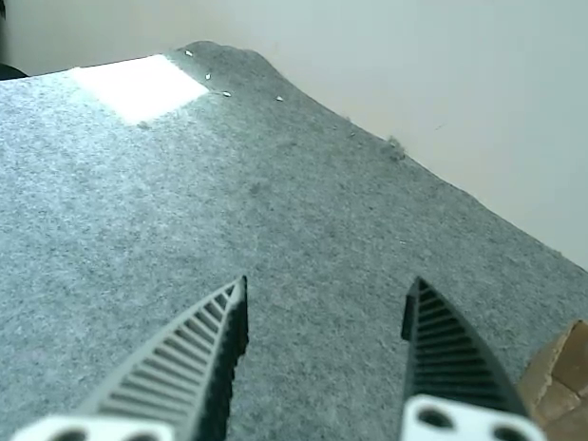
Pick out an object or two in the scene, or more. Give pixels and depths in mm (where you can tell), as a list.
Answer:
- box (562, 366)
- pale wall (448, 67): 472 mm

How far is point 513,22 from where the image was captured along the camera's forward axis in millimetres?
412

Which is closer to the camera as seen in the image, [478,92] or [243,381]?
[243,381]

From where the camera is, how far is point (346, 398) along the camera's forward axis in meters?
0.280

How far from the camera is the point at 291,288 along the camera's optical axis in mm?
328

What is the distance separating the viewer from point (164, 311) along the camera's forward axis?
0.932 ft

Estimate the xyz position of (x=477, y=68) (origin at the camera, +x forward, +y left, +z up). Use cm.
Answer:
(45.4, -19.3, 16.0)

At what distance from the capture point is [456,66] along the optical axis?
0.466m

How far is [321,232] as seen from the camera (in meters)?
0.378

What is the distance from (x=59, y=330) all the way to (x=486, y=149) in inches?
17.94

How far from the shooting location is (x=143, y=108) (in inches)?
16.75

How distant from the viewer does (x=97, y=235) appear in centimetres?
31.0

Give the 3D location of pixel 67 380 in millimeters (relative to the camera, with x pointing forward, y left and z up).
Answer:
(237, 125, -88)

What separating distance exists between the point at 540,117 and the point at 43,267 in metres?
0.459

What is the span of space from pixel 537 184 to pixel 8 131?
1.697 ft

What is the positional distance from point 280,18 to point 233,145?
0.878 feet

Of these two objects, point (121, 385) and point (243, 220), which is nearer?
point (121, 385)

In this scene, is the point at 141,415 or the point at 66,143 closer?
the point at 141,415
